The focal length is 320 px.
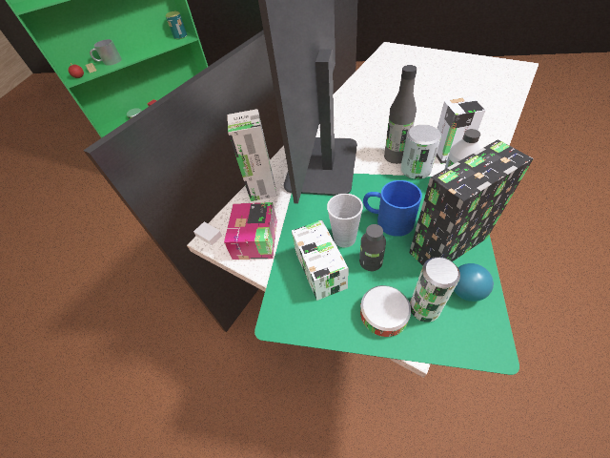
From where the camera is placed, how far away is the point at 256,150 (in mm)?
684

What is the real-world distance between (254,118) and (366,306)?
0.432m

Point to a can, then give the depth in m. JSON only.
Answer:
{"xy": [434, 288], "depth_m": 0.474}

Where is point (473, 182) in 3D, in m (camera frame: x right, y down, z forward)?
(0.252, -0.069, 0.481)

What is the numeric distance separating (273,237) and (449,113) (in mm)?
489

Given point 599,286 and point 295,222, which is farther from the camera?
point 599,286

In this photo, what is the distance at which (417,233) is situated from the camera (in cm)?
59.8

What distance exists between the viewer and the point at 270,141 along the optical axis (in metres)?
1.082

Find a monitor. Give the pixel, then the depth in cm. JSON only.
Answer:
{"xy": [307, 95], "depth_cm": 57.9}

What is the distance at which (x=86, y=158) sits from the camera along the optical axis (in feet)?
7.038

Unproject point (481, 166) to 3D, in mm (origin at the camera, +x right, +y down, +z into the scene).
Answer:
(276, -97, 500)

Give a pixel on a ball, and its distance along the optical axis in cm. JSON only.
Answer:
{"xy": [474, 282], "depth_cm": 53.9}

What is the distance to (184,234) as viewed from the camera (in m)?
0.891

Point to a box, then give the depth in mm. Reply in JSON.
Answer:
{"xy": [457, 123], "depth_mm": 725}

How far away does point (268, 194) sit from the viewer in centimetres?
78.7

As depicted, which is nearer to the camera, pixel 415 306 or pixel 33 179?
pixel 415 306

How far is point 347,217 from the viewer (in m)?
0.676

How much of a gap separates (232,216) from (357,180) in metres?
0.326

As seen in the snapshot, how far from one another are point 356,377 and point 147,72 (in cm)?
187.5

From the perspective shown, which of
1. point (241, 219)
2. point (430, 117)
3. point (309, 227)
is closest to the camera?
point (309, 227)

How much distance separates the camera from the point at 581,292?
4.148 ft
